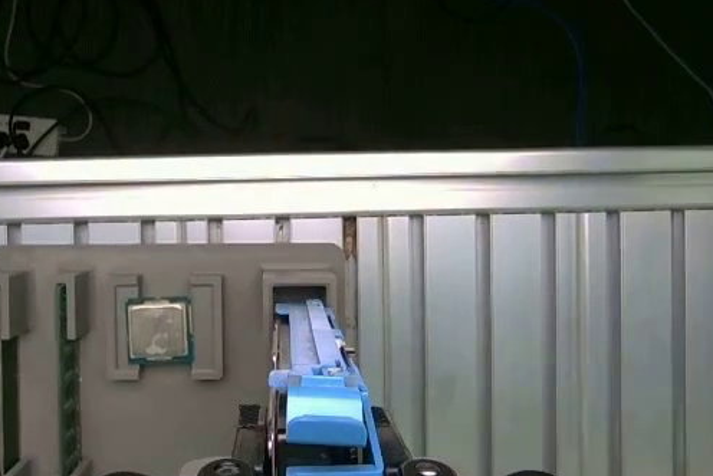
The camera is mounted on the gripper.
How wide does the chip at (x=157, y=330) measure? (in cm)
3.4 cm
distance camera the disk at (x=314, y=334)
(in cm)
19.3 cm
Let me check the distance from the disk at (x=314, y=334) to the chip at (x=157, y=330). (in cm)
15.1 cm
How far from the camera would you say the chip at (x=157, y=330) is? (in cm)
31.8 cm
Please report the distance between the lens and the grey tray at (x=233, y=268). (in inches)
13.0 in
